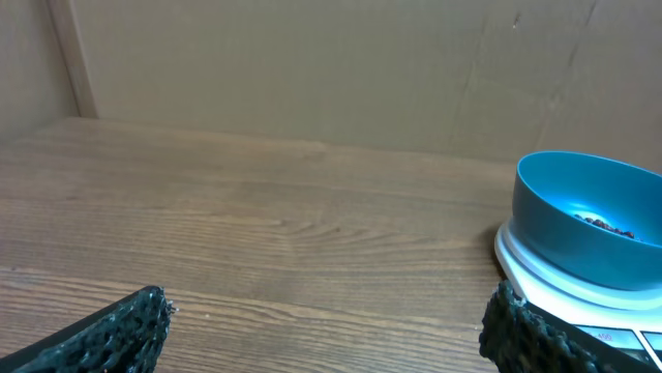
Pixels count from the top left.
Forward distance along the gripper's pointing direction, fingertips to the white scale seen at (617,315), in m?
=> Estimated 0.138 metres.
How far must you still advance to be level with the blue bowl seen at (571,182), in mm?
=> That'd be 280 millimetres.
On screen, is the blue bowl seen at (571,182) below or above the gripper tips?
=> The blue bowl seen at (571,182) appears above the gripper tips in the picture.
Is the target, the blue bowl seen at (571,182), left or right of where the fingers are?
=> I'm going with right.
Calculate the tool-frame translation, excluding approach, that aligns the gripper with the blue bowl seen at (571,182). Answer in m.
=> Shift 0.278 metres right and 0.093 metres down.
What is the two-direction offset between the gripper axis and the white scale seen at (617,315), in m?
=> Shift 0.245 metres right and 0.152 metres down.
